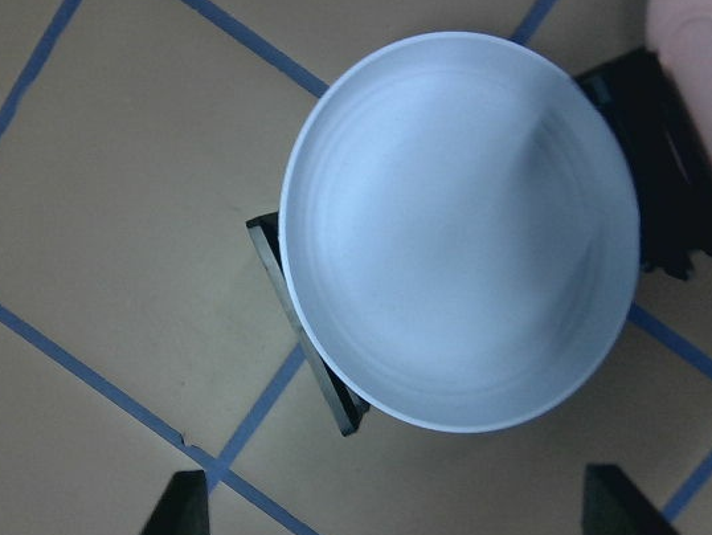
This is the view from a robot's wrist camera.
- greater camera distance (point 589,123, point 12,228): Point 12,228.
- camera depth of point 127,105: 0.37 metres.
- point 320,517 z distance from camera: 0.40 metres.
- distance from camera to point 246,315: 0.38 metres.
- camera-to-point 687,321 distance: 0.37 metres.
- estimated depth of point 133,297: 0.39 metres.
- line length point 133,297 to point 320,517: 0.19 metres.
